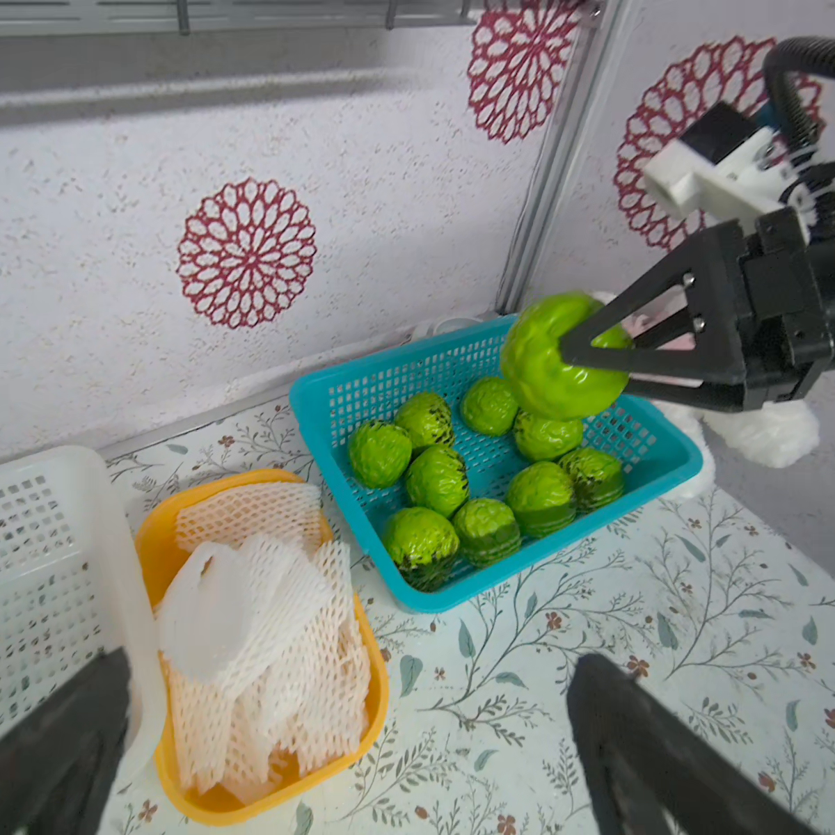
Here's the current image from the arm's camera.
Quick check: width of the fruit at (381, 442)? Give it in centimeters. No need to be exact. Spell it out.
Seven centimetres.
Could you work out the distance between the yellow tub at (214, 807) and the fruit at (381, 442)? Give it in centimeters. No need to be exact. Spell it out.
Thirty-one centimetres.
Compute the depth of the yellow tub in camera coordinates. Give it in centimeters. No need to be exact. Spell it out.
Twenty-nine centimetres.
